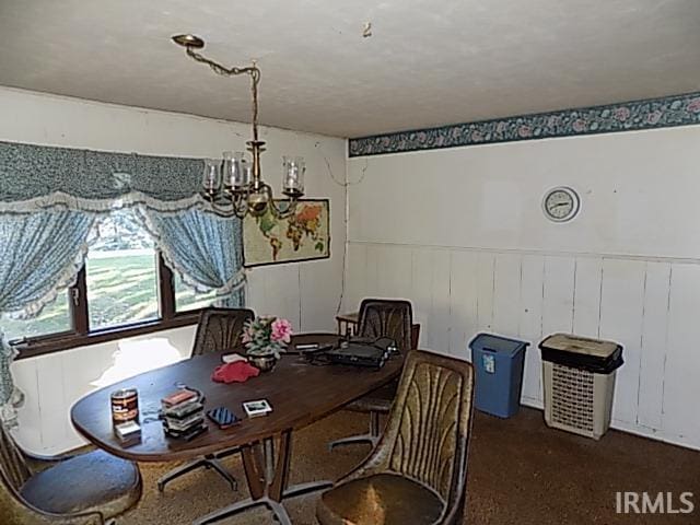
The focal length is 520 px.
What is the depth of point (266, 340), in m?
2.750
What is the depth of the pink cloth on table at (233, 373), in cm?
264.8
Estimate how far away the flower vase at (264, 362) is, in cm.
277.1
